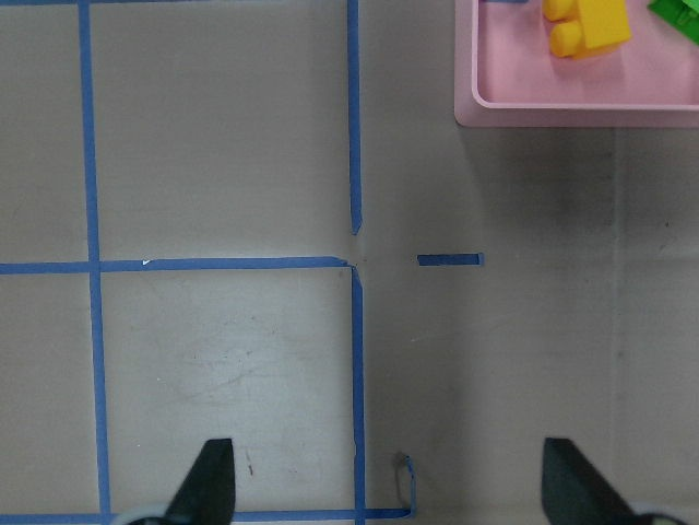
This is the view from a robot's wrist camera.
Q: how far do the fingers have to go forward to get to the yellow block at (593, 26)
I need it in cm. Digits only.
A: 28.5
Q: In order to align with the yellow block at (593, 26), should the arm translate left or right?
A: right
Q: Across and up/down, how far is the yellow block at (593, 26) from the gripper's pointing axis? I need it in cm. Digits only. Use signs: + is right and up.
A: [18.4, 22.3]
